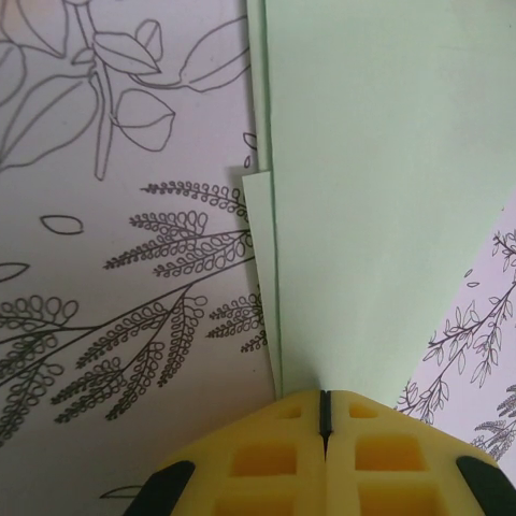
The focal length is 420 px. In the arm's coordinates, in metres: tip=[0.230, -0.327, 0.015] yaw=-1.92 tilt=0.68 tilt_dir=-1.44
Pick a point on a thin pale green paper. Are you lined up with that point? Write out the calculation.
Thin pale green paper: pixel (404, 106)
Where the gripper would land, going straight down: (317, 407)
Gap right in the picture ≈ 0.024 m
Gap up in the picture ≈ 0.067 m
Picture right, in the arm's axes = (cos(yaw), sin(yaw)) = (cos(-1.92), sin(-1.92)) = (-0.342, -0.940)
Picture up, in the arm's axes = (-sin(yaw), cos(yaw)) = (0.940, -0.342)
Move = gap right × picture right + gap up × picture up = 0.024 × (-0.342, -0.940) + 0.067 × (0.940, -0.342) = (0.055, -0.045) m
Target = tip + move = (0.230, -0.327) + (0.055, -0.045) = (0.285, -0.372) m
Length of the move = √(0.055² + (-0.045)²) = 0.071 m
Lined up (within 0.02 m)? 0.071 ≥ 0.02, so no
